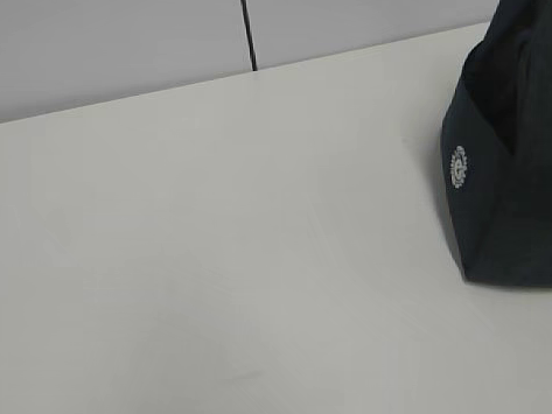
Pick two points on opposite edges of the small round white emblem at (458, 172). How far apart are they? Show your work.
Real span ≈ 3.4 cm
Opposite edges: (458, 146), (458, 188)
Apparent span = 188 − 146 = 42 px
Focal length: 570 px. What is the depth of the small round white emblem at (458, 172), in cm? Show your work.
Depth = focal length × real span ÷ apparent span = 570 × 3.4 ÷ 42 = 46.1 cm
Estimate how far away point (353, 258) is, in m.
0.457
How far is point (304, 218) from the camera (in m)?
0.495
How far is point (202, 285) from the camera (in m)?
0.450
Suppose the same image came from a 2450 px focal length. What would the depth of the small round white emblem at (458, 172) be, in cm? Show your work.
Depth = focal length × real span ÷ apparent span = 2450 × 3.4 ÷ 42 = 198.3 cm
